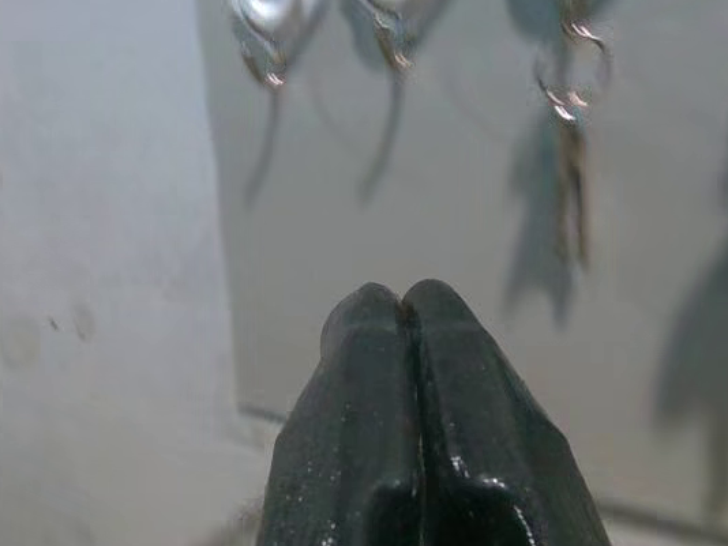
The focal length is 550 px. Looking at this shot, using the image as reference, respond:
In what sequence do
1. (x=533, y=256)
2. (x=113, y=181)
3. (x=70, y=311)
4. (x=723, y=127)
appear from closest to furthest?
(x=723, y=127) < (x=533, y=256) < (x=113, y=181) < (x=70, y=311)

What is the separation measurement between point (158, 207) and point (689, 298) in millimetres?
249

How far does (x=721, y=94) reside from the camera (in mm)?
152

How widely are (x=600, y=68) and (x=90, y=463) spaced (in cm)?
40.7

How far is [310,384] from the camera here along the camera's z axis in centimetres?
7.0

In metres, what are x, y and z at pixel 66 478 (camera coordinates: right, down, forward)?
(-0.231, 0.159, 0.418)

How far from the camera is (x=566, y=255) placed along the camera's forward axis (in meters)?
0.182

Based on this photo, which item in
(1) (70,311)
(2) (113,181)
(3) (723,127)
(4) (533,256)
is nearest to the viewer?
(3) (723,127)

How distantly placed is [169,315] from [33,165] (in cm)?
15.0

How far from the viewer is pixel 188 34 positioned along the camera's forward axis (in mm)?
256

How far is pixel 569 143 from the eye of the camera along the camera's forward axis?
17.4 cm

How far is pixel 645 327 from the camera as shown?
0.574ft

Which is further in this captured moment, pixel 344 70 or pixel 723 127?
pixel 344 70

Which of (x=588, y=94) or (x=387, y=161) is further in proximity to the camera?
(x=387, y=161)

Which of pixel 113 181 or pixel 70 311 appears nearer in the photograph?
pixel 113 181

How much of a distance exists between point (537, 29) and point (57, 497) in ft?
1.549

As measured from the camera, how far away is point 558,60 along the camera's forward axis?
17.1cm

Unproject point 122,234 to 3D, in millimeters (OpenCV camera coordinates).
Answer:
(-142, -23, 319)

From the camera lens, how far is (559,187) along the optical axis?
17.9 cm

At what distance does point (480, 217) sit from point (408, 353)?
13.0 centimetres

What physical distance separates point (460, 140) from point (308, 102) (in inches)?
2.69

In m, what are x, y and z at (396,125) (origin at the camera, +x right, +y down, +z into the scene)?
(0.012, -0.055, 0.206)

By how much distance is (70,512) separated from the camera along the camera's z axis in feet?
1.400
